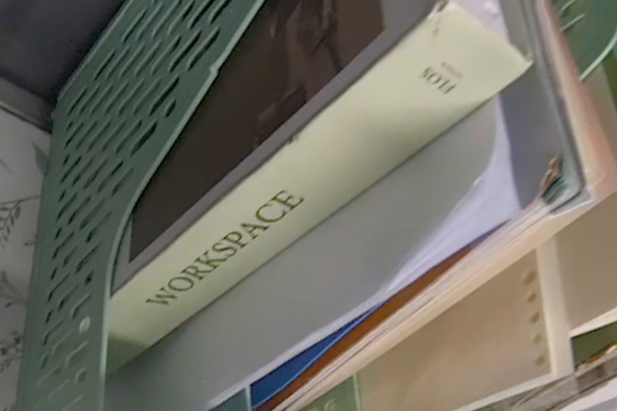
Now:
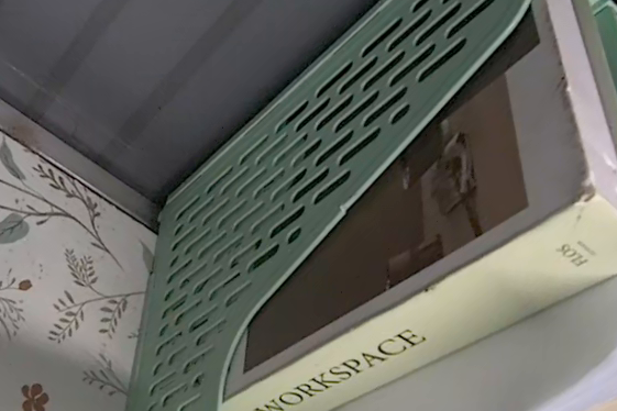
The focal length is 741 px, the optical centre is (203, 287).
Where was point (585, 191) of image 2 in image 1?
[438, 0]
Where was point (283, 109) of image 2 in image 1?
out of view
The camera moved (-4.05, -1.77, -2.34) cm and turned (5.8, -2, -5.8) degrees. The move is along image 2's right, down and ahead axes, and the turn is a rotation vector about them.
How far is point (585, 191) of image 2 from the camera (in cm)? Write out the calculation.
Match in image 1: (438, 0)
Lens distortion: small, but non-square pixels can throw off triangulation
Estimated depth ≈ 22.8 cm
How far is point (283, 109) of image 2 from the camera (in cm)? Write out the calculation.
Match in image 1: out of view, so can't triangulate
Estimated depth ≈ 42.3 cm
